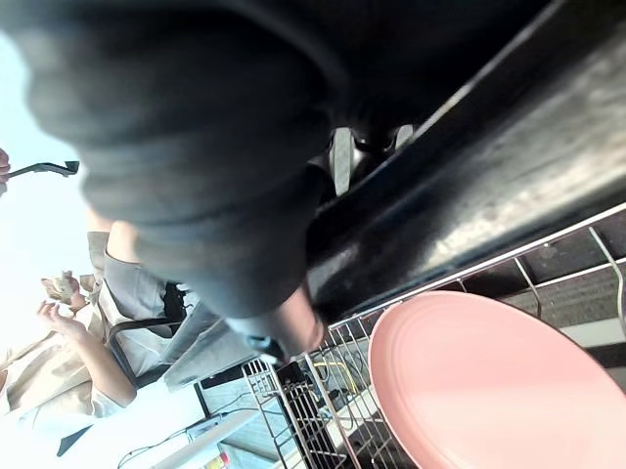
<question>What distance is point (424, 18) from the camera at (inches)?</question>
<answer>2.1</answer>
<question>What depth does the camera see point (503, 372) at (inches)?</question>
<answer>9.5</answer>
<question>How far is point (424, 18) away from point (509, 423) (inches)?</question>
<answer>12.1</answer>
